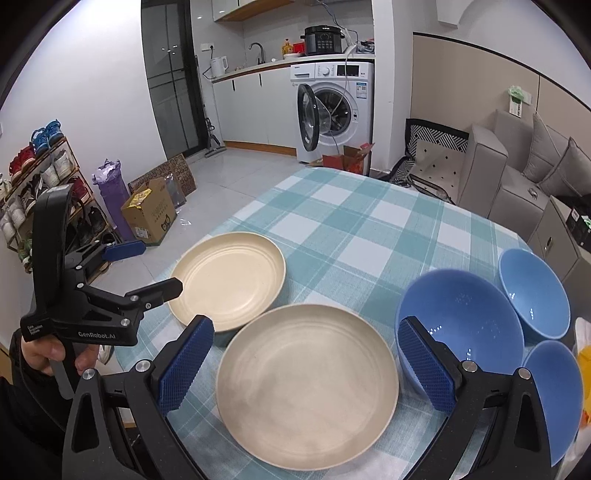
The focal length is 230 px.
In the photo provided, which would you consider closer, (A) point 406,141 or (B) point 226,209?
(B) point 226,209

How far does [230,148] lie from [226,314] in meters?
2.539

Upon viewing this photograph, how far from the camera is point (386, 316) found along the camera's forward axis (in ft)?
0.968

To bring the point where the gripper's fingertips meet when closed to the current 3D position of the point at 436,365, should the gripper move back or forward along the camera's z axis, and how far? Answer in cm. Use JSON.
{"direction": "back", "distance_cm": 5.9}

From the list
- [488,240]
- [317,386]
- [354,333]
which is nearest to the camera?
[317,386]

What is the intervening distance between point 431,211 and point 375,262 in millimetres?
234

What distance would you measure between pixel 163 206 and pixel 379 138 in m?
1.453

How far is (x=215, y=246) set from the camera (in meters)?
0.394

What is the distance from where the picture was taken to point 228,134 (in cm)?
221.2

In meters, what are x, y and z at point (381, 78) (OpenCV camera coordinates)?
(0.452, -1.069, 1.000)

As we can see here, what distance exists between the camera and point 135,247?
0.710 feet

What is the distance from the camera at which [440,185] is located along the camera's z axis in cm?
145.1

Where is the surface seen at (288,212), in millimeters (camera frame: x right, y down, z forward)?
(-39, -93, 485)

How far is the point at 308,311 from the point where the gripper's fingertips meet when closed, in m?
0.152

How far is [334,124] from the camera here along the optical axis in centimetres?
138.2

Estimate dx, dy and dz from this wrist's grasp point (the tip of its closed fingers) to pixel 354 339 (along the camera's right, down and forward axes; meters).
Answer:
(0.057, 0.066, 0.129)

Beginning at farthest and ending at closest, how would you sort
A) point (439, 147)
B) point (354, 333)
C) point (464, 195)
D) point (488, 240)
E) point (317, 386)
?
point (439, 147) > point (464, 195) > point (488, 240) > point (354, 333) > point (317, 386)

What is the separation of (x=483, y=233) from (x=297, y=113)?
1.535 metres

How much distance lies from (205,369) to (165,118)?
2470mm

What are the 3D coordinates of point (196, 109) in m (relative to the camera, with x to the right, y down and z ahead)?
(-1.198, -1.591, 1.882)

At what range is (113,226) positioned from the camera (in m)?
1.073

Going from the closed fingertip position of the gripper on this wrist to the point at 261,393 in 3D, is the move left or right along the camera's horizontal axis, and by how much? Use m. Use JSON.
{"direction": "left", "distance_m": 0.053}

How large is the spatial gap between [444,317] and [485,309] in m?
0.059

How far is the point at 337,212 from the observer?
0.475 metres

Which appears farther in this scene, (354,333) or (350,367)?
(354,333)

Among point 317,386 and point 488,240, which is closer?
point 317,386

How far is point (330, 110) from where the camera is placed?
132.4 cm
